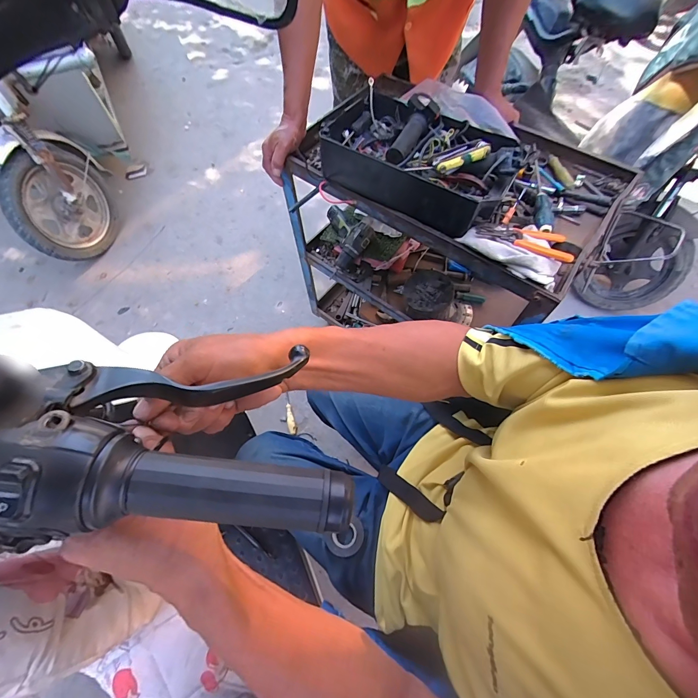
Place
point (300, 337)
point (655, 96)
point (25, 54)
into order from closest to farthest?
point (300, 337) → point (25, 54) → point (655, 96)

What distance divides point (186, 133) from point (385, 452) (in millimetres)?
1808

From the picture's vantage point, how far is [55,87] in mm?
1104

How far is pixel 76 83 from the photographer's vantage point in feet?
3.686

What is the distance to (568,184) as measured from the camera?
0.695 meters

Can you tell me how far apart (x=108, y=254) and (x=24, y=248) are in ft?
1.158

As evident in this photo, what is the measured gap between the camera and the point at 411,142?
663 millimetres

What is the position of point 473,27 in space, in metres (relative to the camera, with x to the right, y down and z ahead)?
(0.731, -1.891, 2.001)

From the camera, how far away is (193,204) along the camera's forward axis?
149.4 centimetres

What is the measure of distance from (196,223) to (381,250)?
3.097 feet

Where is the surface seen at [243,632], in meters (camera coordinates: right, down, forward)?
(-0.076, 0.205, 0.246)

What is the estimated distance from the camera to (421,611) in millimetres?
474

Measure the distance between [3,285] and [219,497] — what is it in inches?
68.64

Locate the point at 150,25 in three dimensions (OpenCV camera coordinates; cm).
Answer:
(-106.6, -174.0, 183.2)

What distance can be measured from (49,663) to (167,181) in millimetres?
1670

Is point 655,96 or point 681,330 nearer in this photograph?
point 681,330

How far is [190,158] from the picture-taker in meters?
1.607

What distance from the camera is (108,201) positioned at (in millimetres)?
1351

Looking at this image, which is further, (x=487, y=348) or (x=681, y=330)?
(x=487, y=348)

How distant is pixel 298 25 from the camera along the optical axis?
599 mm

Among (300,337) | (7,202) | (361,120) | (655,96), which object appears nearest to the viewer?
(300,337)

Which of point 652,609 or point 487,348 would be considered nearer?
point 652,609

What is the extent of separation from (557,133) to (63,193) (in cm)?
186.6
